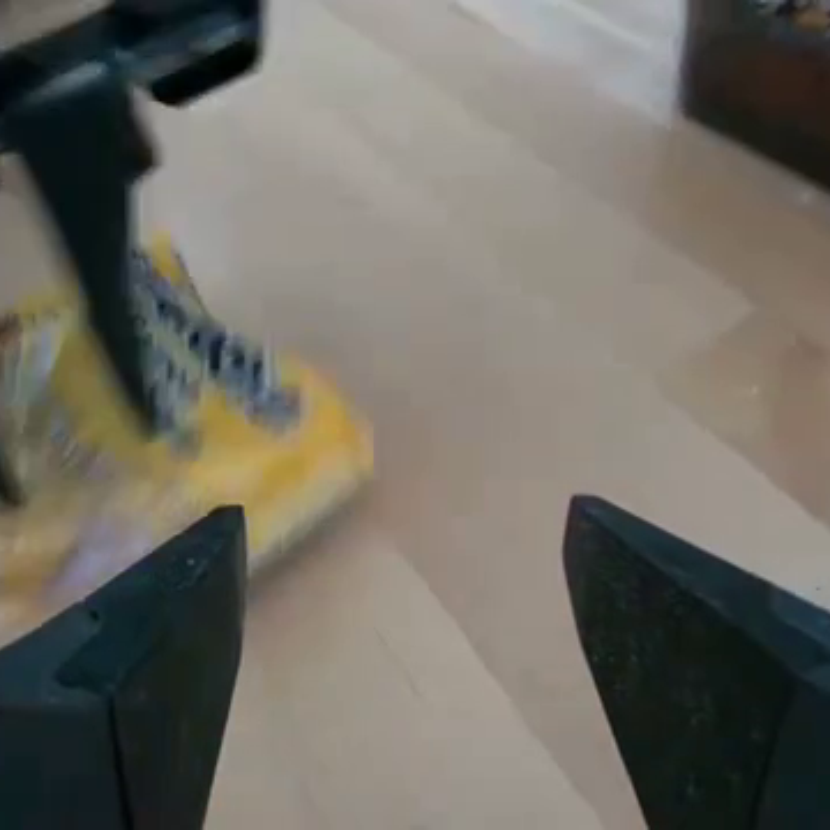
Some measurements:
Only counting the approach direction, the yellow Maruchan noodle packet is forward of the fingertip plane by 0.08 meters.
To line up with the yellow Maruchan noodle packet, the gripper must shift left.
